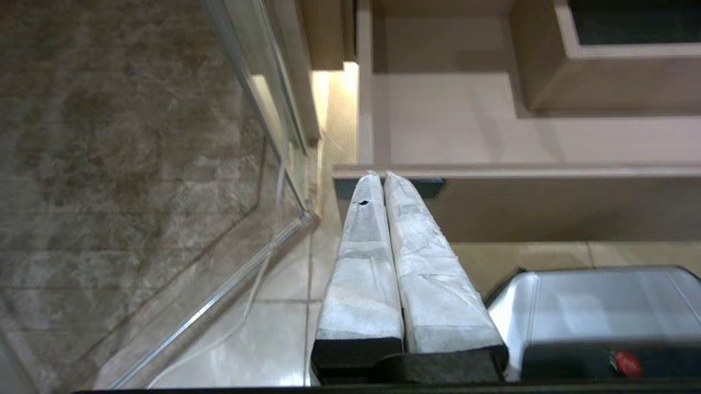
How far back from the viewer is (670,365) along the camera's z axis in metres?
0.42

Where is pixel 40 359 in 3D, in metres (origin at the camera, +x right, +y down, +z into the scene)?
(-0.536, 0.276, 0.631)

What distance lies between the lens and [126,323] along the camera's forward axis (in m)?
0.64

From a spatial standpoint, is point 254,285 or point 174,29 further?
point 174,29

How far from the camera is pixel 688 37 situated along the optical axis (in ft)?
1.97

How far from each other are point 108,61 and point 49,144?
0.787ft

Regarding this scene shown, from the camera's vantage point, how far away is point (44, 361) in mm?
630

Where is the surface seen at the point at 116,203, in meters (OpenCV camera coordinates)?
(-0.466, 0.002, 0.724)

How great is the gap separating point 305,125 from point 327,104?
0.530 ft

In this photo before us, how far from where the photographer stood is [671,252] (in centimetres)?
70.7

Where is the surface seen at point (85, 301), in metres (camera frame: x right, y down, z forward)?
(-0.480, 0.182, 0.659)

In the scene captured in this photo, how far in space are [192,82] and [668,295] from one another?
95.4 centimetres

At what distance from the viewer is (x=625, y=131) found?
525 mm

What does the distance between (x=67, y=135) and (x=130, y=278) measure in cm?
37.7

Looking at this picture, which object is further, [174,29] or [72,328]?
[174,29]

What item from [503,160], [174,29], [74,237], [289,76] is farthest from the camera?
[174,29]

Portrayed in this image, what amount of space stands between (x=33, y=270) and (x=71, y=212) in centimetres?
12.3

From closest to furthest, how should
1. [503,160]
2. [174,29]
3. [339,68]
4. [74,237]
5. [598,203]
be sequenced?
[598,203]
[503,160]
[339,68]
[74,237]
[174,29]

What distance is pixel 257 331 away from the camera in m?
0.65

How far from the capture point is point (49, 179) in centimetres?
74.8

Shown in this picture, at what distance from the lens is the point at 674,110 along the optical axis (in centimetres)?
53.3

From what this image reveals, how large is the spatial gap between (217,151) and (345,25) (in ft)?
1.30

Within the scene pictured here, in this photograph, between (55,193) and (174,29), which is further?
(174,29)
